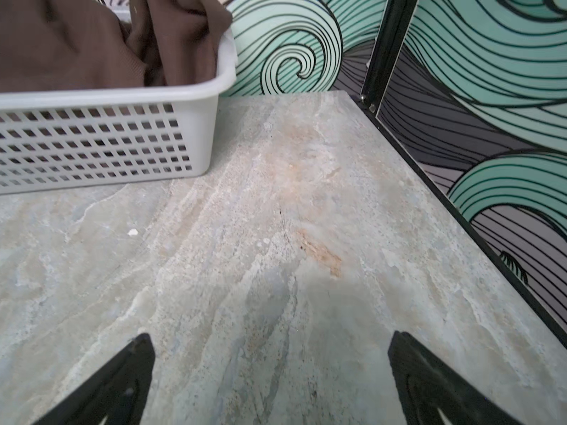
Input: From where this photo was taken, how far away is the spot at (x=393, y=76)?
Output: 41.3 cm
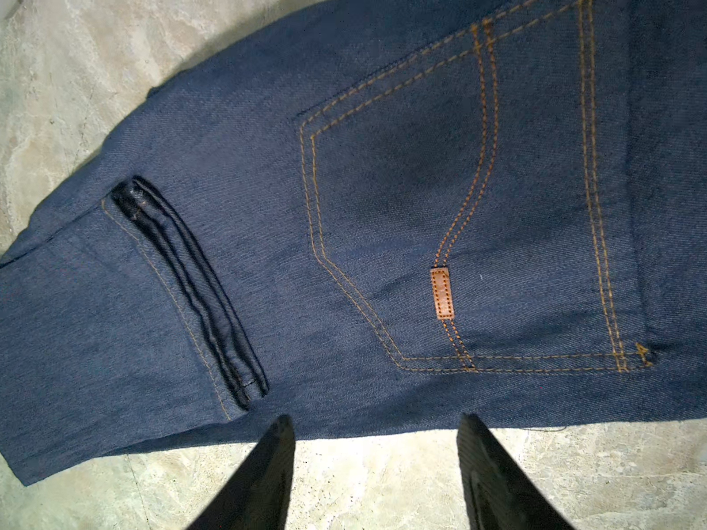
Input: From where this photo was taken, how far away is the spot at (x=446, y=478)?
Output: 20.2 cm
